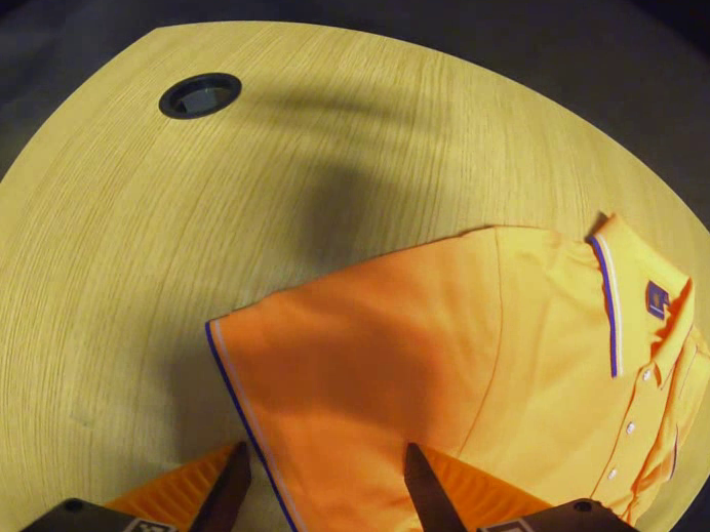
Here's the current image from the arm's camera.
Distance from camera: which is greater, the spot at (232, 472) or the spot at (502, 336)? Answer: the spot at (502, 336)
Checking: how far is the spot at (103, 211) from my camera right now? Answer in millimetres. Answer: 148 mm
Say the depth of the spot at (481, 463). Answer in millimetres. Answer: 135 mm
How distant is the spot at (502, 336) from the spot at (481, 463)? Answer in millimetres. Answer: 79 mm
What depth would a depth sensor at the camera report for the spot at (547, 290)? Answer in millimetres. Answer: 166 mm
What distance separates the spot at (139, 296) from the spot at (547, 290)? Answer in millimetres. Answer: 221 mm
The spot at (139, 296) — depth? Answer in millimetres. Answer: 138 mm
